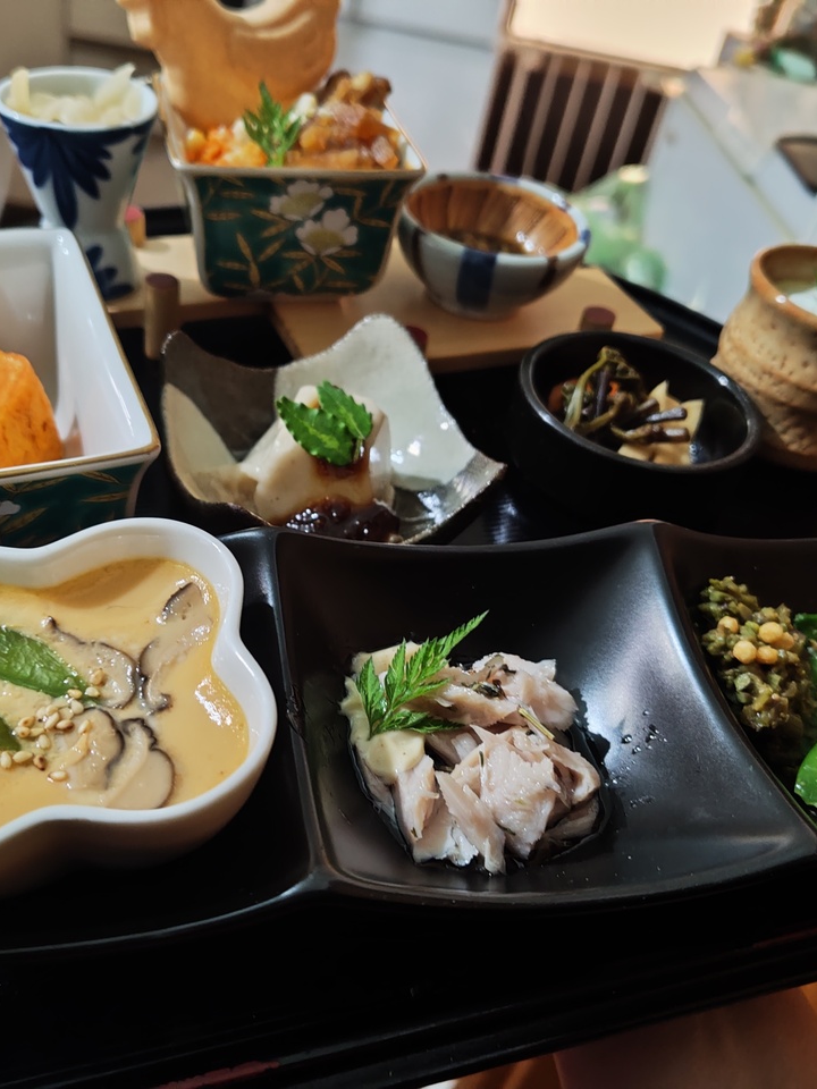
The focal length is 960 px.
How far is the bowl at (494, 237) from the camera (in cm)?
37.6
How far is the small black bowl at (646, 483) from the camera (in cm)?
32.9
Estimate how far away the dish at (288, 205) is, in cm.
37.3
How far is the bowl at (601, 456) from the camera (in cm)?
32.9
